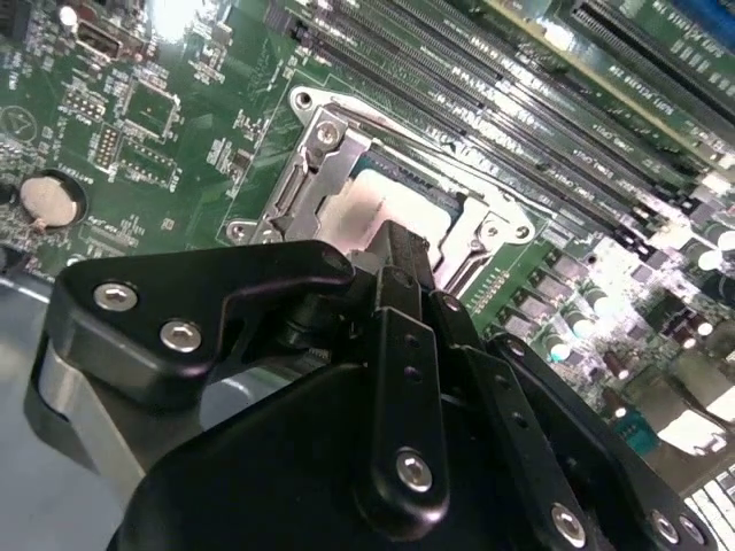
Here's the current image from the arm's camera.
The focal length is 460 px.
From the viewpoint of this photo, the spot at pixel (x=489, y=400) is 9 cm away.
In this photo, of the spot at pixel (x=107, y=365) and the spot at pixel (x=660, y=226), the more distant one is the spot at pixel (x=660, y=226).
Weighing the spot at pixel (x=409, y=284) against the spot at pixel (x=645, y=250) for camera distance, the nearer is the spot at pixel (x=409, y=284).
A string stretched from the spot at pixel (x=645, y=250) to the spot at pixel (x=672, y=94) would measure 5 cm.
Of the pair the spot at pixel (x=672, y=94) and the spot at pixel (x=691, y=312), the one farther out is the spot at pixel (x=691, y=312).
